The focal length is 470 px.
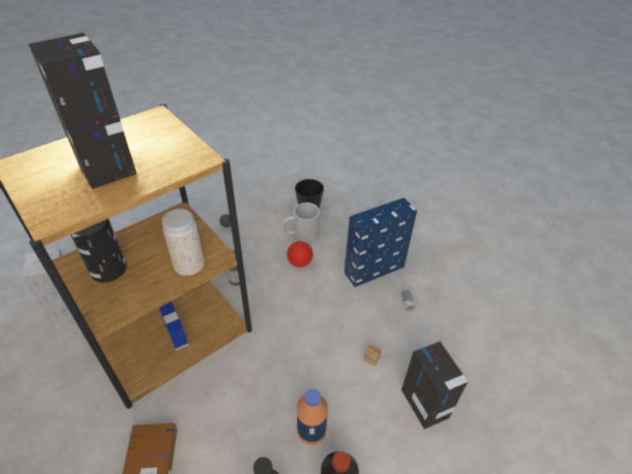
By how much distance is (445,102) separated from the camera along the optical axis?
6.572 feet

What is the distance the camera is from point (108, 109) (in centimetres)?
69.0

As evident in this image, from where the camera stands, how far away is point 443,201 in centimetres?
154.2

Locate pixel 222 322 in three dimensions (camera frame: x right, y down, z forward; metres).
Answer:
(-0.233, 0.214, 1.174)

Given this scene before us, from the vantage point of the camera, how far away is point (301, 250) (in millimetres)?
1284

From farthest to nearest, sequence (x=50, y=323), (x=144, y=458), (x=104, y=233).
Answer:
(x=50, y=323) > (x=144, y=458) > (x=104, y=233)

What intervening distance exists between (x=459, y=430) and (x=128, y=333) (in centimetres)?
79.7

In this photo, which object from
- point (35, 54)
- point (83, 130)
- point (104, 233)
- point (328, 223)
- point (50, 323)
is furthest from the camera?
point (328, 223)

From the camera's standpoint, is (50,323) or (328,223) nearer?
(50,323)

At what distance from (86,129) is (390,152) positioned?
1.222 meters

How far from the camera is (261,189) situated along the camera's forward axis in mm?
1569

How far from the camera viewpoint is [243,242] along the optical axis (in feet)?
4.573

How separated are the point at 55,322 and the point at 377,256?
818 millimetres

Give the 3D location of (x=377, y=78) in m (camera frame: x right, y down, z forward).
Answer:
(0.279, -0.721, 2.143)

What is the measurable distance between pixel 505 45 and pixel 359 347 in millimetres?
1995

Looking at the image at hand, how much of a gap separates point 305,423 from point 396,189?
89.3cm

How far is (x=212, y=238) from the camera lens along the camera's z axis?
3.378ft

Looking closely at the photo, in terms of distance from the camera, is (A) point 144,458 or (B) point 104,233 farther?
(A) point 144,458

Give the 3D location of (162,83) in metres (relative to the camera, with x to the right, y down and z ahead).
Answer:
(-0.676, -0.676, 2.071)

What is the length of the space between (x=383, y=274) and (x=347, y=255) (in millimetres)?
129

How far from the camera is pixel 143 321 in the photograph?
3.843 ft

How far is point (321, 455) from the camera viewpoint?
3.174 feet

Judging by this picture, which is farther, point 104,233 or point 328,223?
point 328,223
